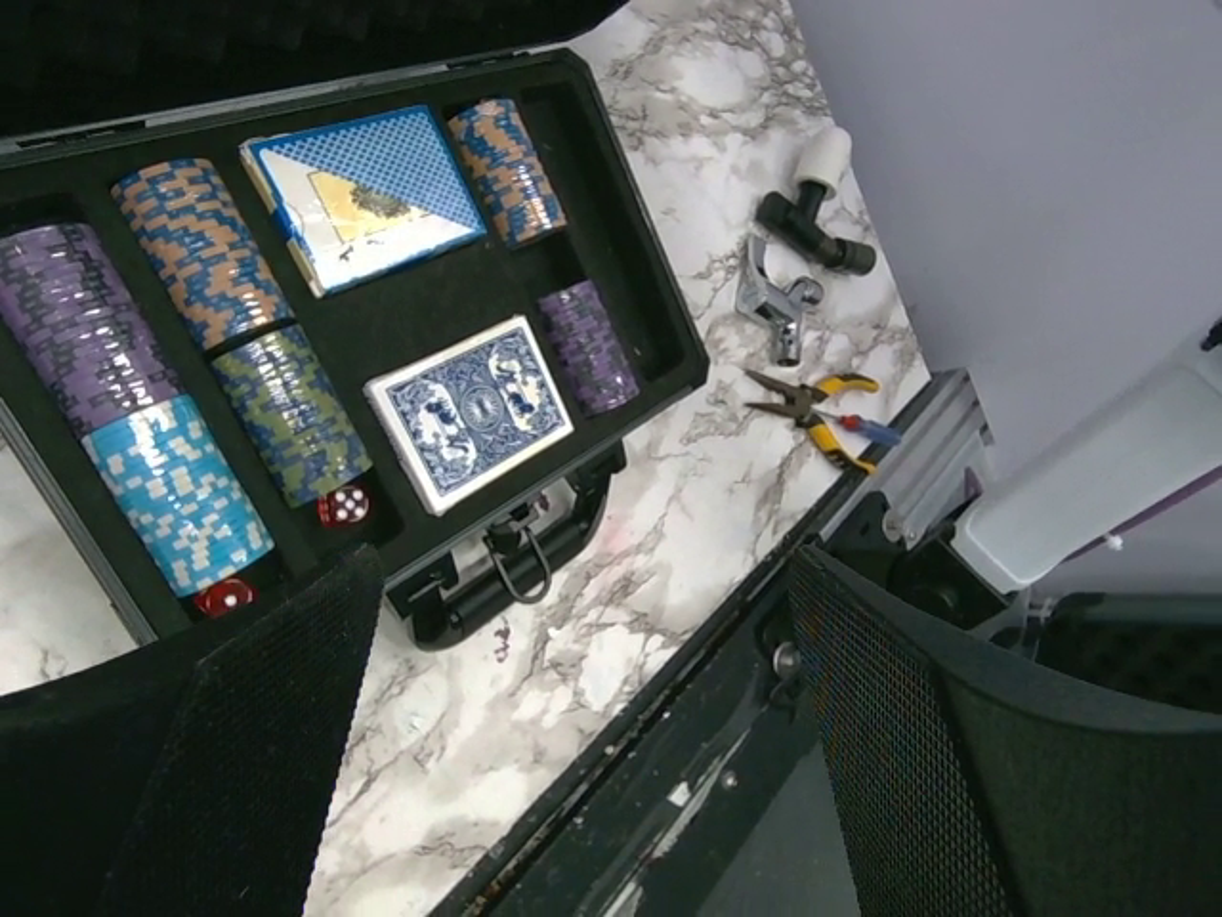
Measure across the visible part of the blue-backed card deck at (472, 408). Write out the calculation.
Actual span ≈ 6.3 cm
Edge pixels: (444, 353), (504, 472)
Span in the image = √((504 − 444)² + (472 − 353)²) = 133 px
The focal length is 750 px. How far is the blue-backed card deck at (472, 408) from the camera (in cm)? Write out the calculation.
Distance from the camera = focal length × actual span ÷ span in the image = 750 × 6.3 ÷ 133 = 35.5 cm
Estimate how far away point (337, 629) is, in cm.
12.6
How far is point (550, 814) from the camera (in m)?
0.439
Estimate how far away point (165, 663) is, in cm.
8.8
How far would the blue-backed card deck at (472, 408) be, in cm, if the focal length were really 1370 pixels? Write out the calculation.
Distance from the camera = focal length × actual span ÷ span in the image = 1370 × 6.3 ÷ 133 = 64.9 cm
